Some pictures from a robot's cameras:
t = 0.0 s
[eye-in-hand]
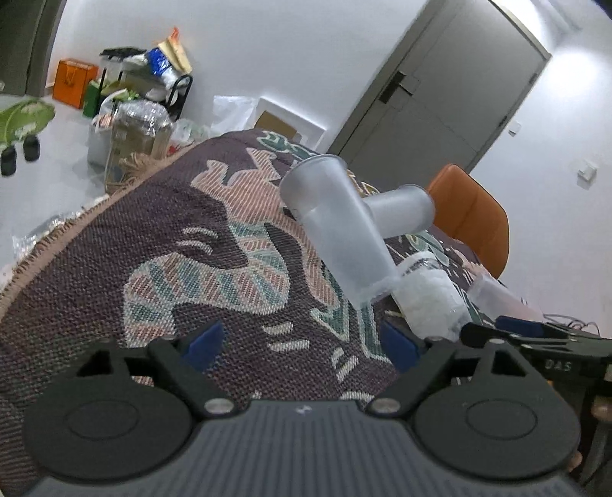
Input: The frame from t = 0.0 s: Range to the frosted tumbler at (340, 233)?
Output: Roughly 25.9 cm
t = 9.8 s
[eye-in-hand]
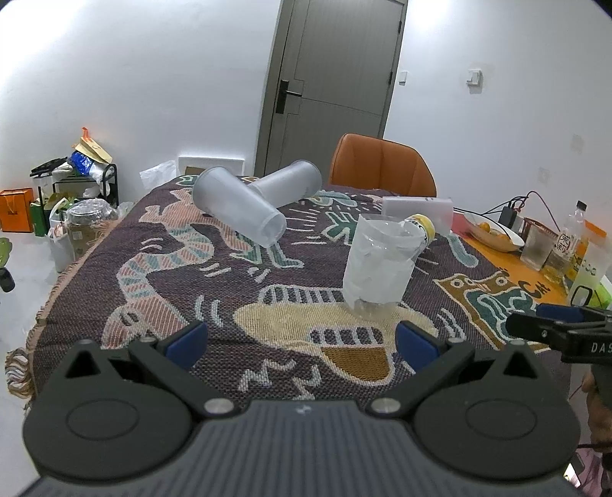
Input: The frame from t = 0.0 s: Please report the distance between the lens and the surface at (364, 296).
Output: Roughly 24.8 cm
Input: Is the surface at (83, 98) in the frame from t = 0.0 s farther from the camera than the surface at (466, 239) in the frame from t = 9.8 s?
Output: Yep
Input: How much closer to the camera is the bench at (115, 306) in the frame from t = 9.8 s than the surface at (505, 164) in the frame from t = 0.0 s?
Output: 109.7 cm
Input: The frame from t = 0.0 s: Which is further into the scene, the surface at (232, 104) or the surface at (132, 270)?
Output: The surface at (232, 104)
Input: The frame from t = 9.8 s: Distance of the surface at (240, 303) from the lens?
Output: Roughly 28.2 cm
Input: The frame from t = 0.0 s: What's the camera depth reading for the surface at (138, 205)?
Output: Roughly 21.8 cm
